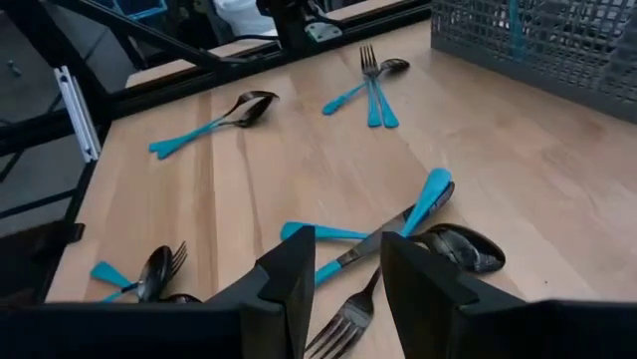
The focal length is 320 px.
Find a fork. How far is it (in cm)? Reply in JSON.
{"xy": [341, 333], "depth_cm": 24.7}
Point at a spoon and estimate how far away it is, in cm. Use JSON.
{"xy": [164, 148], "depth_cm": 46.6}
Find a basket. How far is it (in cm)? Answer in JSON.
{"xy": [558, 44], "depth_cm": 35.2}
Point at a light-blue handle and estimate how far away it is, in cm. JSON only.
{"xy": [439, 179], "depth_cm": 30.0}
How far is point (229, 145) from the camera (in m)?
0.448
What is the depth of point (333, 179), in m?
0.364
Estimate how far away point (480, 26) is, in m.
0.425
